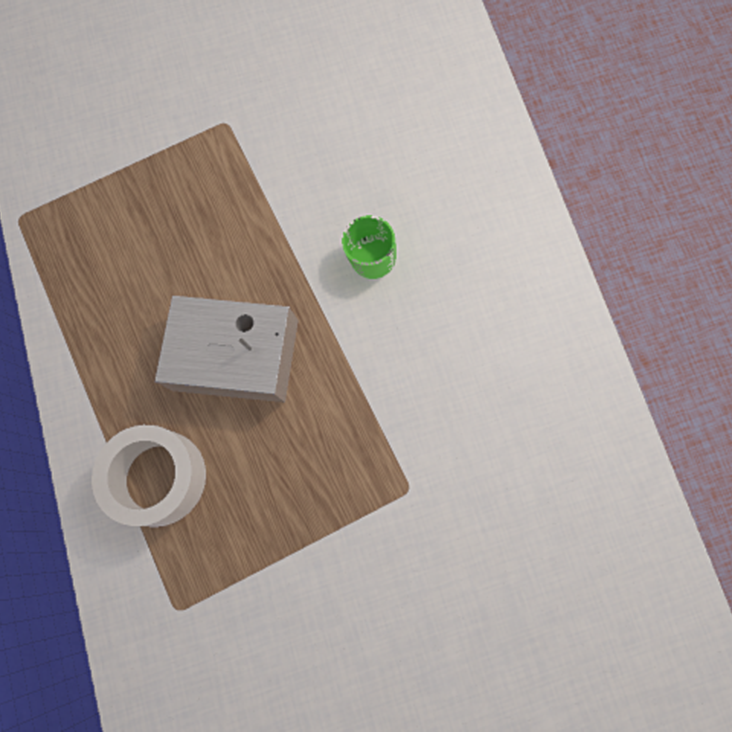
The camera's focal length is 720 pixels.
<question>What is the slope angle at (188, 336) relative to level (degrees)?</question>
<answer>0°.</answer>
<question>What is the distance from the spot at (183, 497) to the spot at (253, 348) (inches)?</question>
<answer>7.1 in.</answer>
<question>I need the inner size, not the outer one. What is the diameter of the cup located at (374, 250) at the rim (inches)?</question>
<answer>2.3 in.</answer>
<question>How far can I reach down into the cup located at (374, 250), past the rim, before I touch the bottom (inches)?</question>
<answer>1.8 in.</answer>
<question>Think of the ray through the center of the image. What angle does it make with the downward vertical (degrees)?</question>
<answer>15°.</answer>
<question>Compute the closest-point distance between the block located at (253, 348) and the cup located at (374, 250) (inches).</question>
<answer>3.5 in.</answer>
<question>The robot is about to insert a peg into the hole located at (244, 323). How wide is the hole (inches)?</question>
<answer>0.8 in.</answer>
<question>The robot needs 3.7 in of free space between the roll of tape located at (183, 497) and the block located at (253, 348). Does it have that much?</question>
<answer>Nope.</answer>
